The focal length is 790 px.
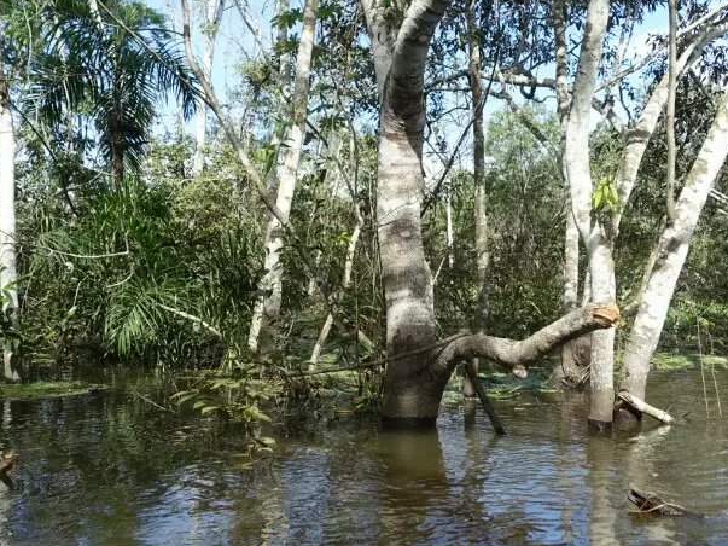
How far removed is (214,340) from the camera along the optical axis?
9.49 metres

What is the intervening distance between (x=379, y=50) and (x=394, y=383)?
2.89 m

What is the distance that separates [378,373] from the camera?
7.72m

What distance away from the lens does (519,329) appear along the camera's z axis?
11.4 meters

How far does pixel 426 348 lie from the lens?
6.17 metres

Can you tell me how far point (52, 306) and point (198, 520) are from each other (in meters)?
7.73

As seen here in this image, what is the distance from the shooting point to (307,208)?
10760 mm

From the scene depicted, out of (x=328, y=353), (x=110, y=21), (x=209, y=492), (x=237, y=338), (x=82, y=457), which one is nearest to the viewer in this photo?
(x=209, y=492)

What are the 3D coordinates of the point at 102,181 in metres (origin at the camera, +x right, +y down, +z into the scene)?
(-4.03, -1.41, 12.63)

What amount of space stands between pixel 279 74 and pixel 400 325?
508 centimetres

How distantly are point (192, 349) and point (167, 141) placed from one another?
10664mm

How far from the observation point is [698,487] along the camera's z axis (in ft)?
16.5

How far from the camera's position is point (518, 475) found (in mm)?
5528

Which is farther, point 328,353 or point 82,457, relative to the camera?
point 328,353

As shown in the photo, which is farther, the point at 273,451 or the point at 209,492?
the point at 273,451

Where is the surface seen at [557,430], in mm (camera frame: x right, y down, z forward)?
(1795, 1465, 7168)

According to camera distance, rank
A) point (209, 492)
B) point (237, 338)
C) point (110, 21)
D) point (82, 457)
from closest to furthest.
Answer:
point (209, 492) → point (82, 457) → point (237, 338) → point (110, 21)

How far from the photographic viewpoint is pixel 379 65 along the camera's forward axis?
6.91 meters

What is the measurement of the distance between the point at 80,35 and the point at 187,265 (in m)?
4.68

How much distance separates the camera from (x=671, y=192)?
650cm

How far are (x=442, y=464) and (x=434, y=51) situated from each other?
7.76m

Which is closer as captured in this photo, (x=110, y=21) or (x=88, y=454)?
(x=88, y=454)

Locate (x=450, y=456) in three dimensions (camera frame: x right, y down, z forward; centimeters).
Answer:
(69, 145, 617)
